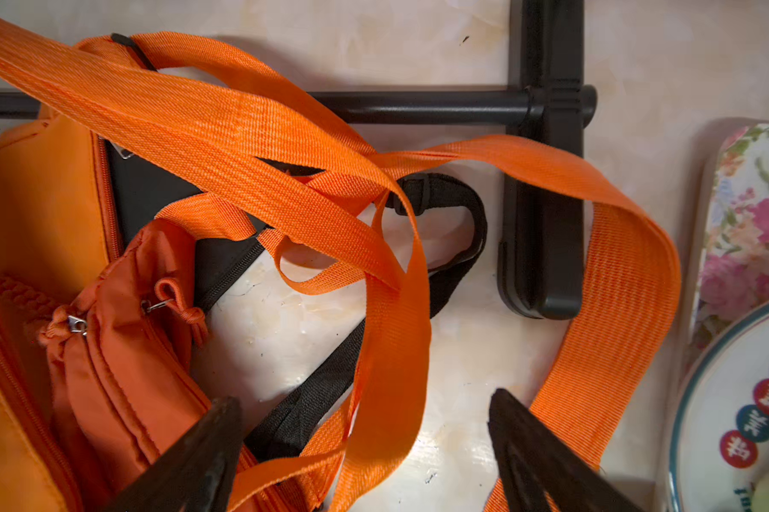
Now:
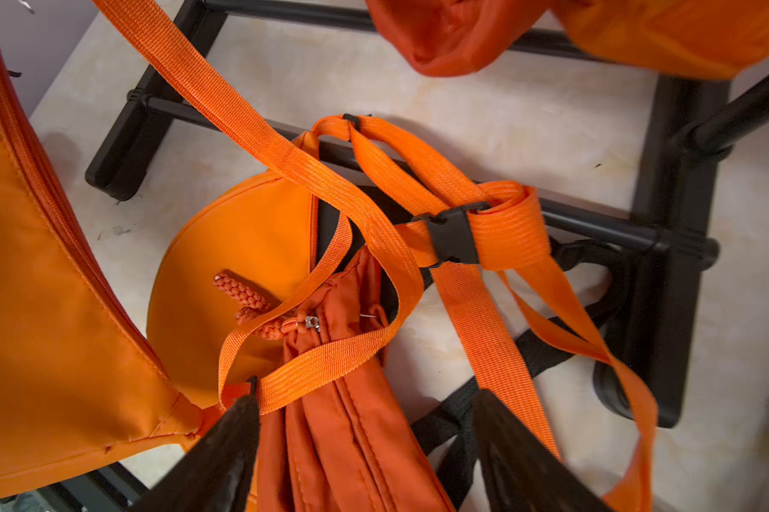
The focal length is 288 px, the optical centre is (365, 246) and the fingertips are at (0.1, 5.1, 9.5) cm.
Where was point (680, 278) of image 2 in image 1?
[560, 143]
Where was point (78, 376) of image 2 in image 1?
out of view
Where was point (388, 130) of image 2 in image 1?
[193, 47]
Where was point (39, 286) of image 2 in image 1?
out of view
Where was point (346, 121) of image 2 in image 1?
[117, 45]
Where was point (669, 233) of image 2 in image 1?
[541, 92]
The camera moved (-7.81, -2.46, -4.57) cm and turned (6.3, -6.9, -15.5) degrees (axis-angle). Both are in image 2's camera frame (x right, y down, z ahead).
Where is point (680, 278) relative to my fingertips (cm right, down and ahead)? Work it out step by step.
Match in image 1: (560, 143)
Lens distortion: small
Without the rotation = (560, 143) rotated by (-6.3, 6.9, 15.5) degrees = (628, 233)
Shift in x = 628 - 680 = -52 px
Pixels from centre = 628 - 365 = 263 px
Depth = (focal length · move right - pixels from centre · move ahead) / shift = (288 · (-7.81) - 263 · (-4.57)) / (-52) = (-2249.28 - (-1201.91)) / (-52) = -1047.37 / (-52) = 20.1 cm
Right of the camera ≈ 22.1 cm
Down from the camera ≈ 2.1 cm
From the fingertips = (right, down, depth) - fingertips = (22.1, 2.1, 20.1) - (0.1, 5.1, 9.5) = (22.0, -3.0, 10.6) cm
Between the fingers? no
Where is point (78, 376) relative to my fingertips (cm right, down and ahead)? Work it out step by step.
Match in image 1: out of view, so can't triangulate
Estimated depth ≈ 16.6 cm
Right of the camera ≈ -16.6 cm
Down from the camera ≈ 7.1 cm
From the fingertips = (right, down, depth) - fingertips = (-16.6, 7.1, 16.6) - (0.1, 5.1, 9.5) = (-16.7, 2.0, 7.1) cm
Between the fingers? no
